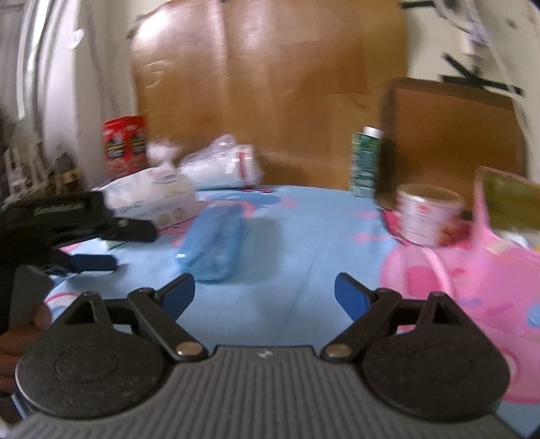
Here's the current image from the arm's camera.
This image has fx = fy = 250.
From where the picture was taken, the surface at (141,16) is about 0.517 m away.
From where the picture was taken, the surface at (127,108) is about 0.669 m away.
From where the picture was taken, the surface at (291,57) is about 0.450 m away.
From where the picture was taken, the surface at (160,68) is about 0.571 m away.
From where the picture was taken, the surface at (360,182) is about 0.435 m away.
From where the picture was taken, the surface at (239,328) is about 0.163 m away.
